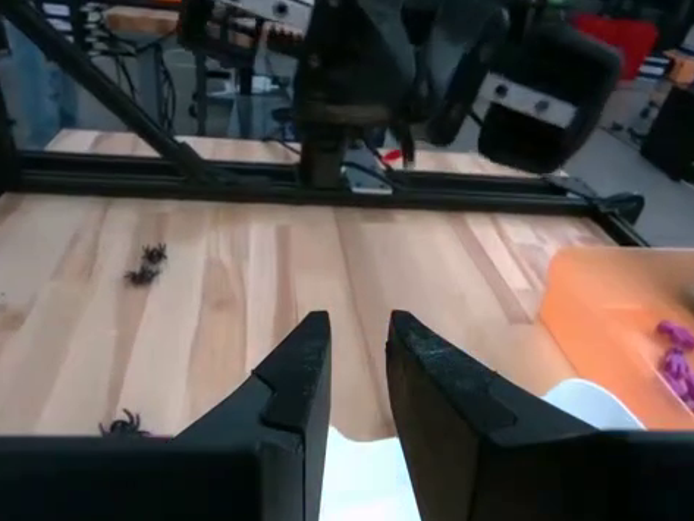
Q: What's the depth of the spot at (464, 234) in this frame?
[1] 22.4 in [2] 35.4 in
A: 1
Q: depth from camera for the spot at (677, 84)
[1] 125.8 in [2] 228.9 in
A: 1
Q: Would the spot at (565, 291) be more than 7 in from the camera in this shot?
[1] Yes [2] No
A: 1
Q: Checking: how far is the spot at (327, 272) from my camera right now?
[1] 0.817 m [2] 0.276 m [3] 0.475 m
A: 3
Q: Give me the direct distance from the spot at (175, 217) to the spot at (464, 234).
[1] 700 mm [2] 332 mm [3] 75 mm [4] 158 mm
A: 2
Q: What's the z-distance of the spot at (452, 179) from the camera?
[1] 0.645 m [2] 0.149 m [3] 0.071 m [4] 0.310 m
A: 1
